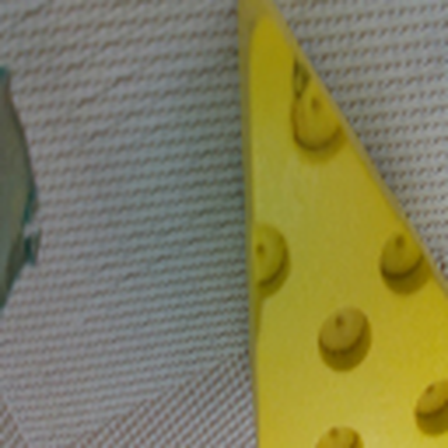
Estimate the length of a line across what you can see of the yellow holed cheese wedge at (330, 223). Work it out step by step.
Real size ≈ 2.6 cm
Opposite edges: (249, 227), (406, 221)
Size in pixels = √((406 − 249)² + (227 − 221)²) = 157 px
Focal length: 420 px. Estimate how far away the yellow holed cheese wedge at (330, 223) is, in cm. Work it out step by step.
Distance from the camera = focal length × real size ÷ size in pixels = 420 × 2.6 ÷ 157 = 7.0 cm
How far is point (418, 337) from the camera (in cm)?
7.9
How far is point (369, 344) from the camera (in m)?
0.079
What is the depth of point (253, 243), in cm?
7.1
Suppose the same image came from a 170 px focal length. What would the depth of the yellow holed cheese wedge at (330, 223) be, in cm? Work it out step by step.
Distance from the camera = focal length × real size ÷ size in pixels = 170 × 2.6 ÷ 157 = 2.8 cm
